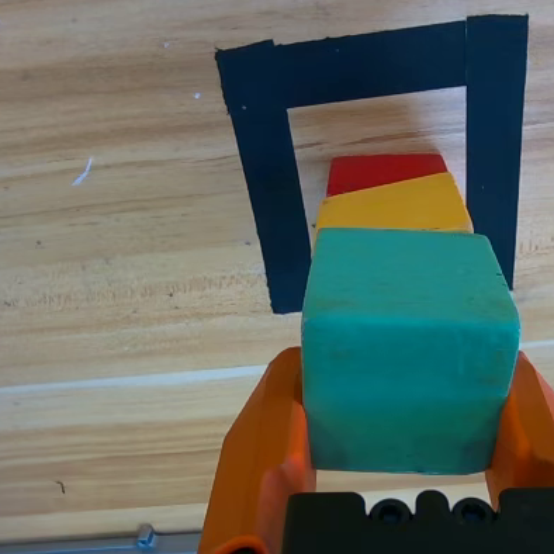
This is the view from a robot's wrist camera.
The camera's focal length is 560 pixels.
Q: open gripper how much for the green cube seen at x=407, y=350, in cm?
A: 3.9 cm
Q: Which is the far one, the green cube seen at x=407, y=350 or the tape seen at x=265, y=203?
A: the tape
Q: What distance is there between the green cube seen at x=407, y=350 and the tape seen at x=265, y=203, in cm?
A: 12.9 cm
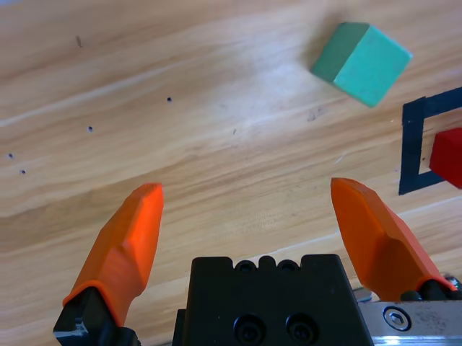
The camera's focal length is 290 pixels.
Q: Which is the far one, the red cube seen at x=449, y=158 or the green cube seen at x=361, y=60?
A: the red cube
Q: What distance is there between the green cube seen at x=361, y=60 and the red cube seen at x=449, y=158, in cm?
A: 14.8 cm
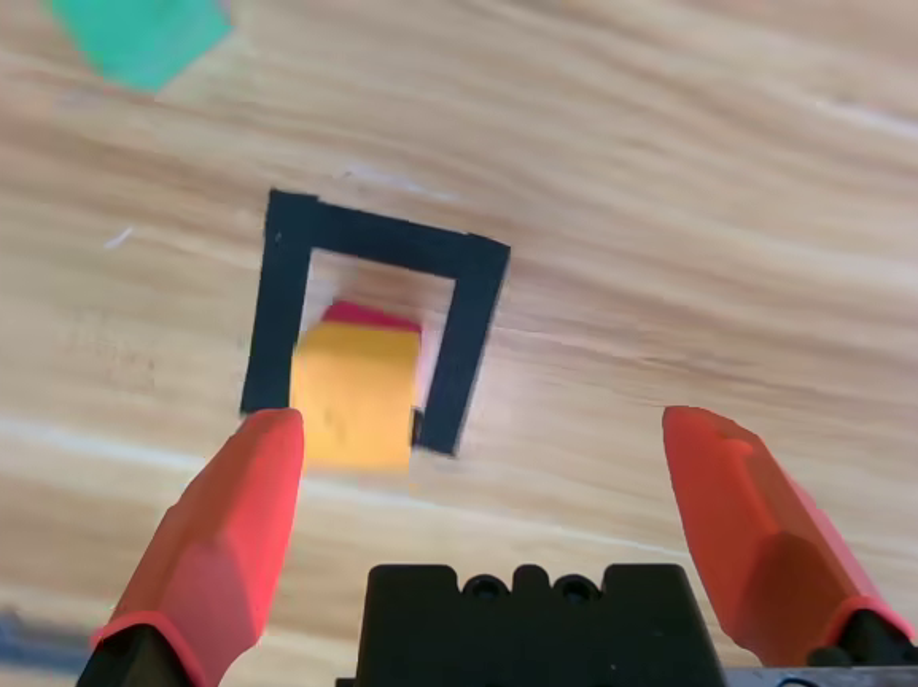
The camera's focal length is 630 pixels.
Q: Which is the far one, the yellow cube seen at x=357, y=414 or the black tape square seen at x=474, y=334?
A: the black tape square
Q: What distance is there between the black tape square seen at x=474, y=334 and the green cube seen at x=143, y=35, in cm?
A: 16.2 cm
